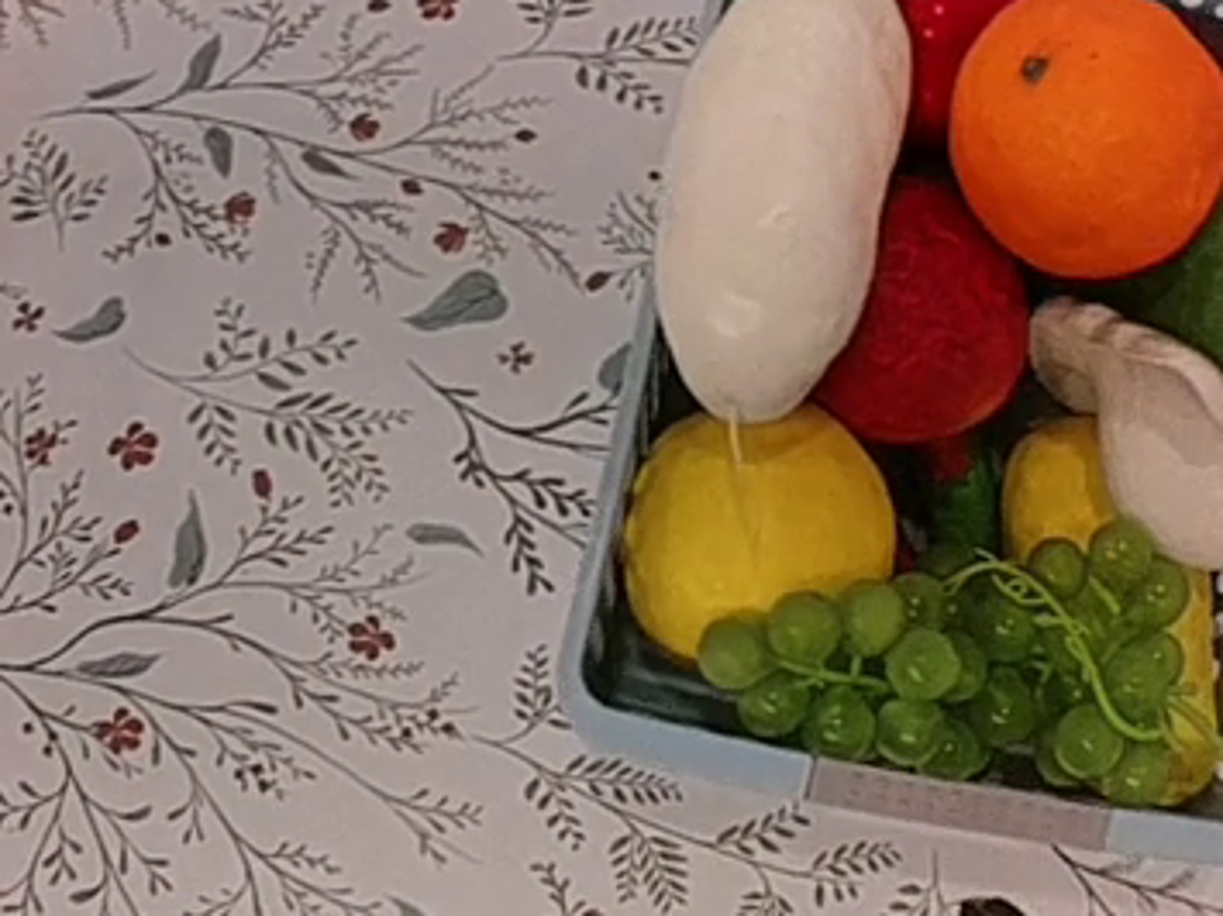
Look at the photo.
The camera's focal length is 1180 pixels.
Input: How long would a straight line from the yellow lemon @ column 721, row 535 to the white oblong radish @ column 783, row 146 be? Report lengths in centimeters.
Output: Approximately 9.6cm.
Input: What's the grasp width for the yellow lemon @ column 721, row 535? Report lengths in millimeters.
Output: Approximately 69mm.
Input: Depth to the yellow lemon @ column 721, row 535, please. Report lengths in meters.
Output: Approximately 0.284m.
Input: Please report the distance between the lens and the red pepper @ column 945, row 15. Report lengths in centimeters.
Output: Approximately 29.7cm.
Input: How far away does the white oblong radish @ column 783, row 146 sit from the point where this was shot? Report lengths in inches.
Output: Approximately 10.3in.
